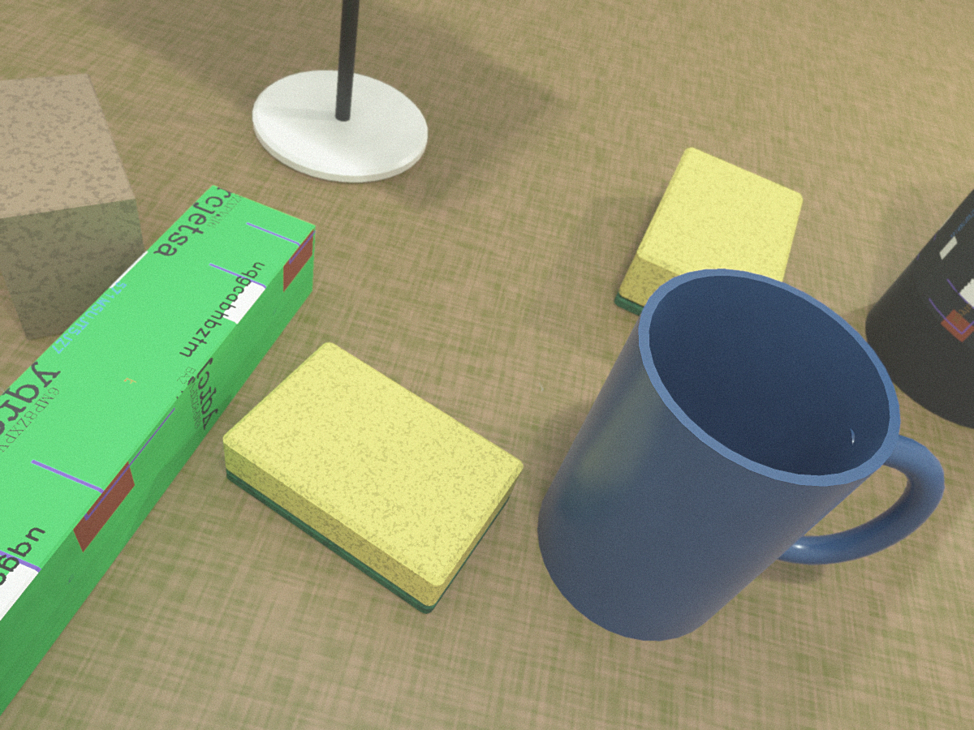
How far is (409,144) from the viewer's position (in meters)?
0.41

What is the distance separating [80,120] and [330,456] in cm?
15.7

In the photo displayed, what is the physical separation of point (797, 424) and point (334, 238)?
0.22 meters

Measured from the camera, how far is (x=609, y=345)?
1.166 ft

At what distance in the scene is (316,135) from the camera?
39.5cm

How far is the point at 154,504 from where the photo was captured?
0.26 metres

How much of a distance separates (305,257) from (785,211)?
0.24 metres

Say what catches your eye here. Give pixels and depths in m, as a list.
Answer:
- mug (700, 505): 0.205 m

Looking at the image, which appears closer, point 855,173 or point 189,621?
point 189,621

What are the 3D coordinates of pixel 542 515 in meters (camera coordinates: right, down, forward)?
(0.020, 0.055, 0.284)

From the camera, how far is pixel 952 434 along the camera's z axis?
1.197ft

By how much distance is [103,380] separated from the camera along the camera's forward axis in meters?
0.25

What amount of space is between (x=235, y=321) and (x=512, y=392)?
0.12m

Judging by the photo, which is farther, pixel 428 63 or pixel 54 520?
pixel 428 63

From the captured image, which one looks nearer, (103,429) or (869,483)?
(103,429)

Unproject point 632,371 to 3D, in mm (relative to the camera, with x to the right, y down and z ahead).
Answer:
(39, 2, 210)

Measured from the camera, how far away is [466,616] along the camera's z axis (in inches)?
10.32

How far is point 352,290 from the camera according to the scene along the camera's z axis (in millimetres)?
344
